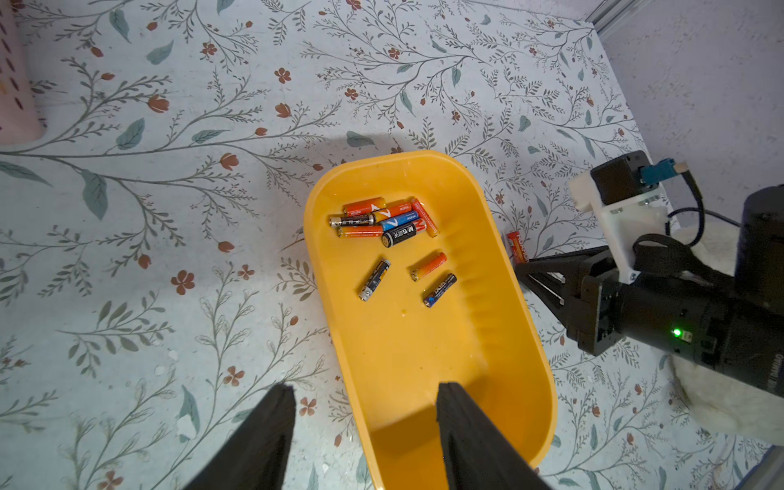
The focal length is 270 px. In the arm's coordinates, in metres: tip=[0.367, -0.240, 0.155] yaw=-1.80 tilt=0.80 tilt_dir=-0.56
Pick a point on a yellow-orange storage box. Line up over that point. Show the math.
Yellow-orange storage box: at (428, 352)
Spot straight below the gripper: (317, 355)
Error right in the image ≈ 0.103 m
Error up in the image ≈ 0.000 m
Image right, in the arm's axes = (cos(yaw), sin(yaw)) = (cos(-1.80), sin(-1.80)) = (-0.227, -0.974)
Image up, in the arm's axes = (-sin(yaw), cos(yaw)) = (0.974, -0.227)
Move = error right · image right + error up · image up = 0.103 · (-0.227, -0.974) + 0.000 · (0.974, -0.227) = (-0.023, -0.100) m
New position = tip + move = (0.367, -0.240) + (-0.023, -0.100) = (0.344, -0.340) m
Distance to move = √((-0.023)² + (-0.100)²) = 0.103 m
Lined up to begin with (within 0.02 m)? 0.103 ≥ 0.02, so no
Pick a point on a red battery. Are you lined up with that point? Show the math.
Red battery: at (517, 246)
Spot straight below the gripper: (317, 355)
Error right in the image ≈ 0.221 m
Error up in the image ≈ 0.104 m
Image right, in the arm's axes = (cos(yaw), sin(yaw)) = (cos(-1.80), sin(-1.80)) = (-0.227, -0.974)
Image up, in the arm's axes = (-sin(yaw), cos(yaw)) = (0.974, -0.227)
Move = error right · image right + error up · image up = 0.221 · (-0.227, -0.974) + 0.104 · (0.974, -0.227) = (0.051, -0.239) m
New position = tip + move = (0.367, -0.240) + (0.051, -0.239) = (0.418, -0.479) m
Distance to move = √(0.051² + (-0.239)²) = 0.244 m
Lined up (within 0.02 m)? 0.244 ≥ 0.02, so no
